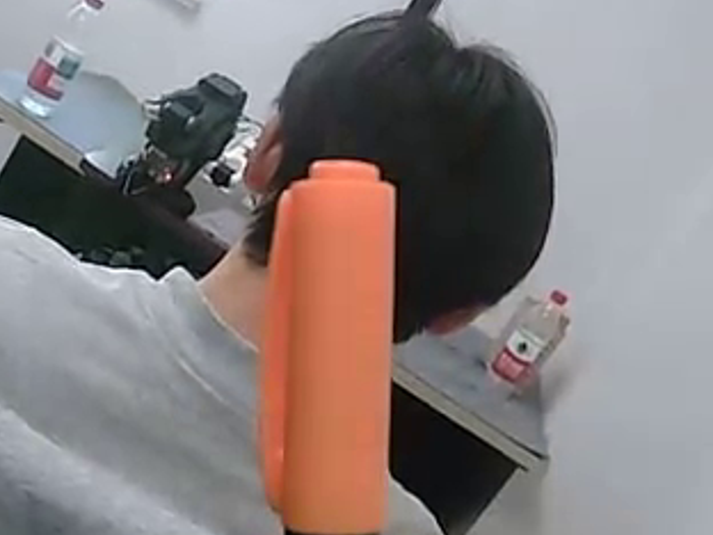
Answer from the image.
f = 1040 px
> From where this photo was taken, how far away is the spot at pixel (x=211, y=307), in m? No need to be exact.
0.63
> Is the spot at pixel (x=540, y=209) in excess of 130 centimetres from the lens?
no
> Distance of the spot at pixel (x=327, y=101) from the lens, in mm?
636
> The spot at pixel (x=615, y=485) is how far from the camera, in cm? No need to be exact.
187
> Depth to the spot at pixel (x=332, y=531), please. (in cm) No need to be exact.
12
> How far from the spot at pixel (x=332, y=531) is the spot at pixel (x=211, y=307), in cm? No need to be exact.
52
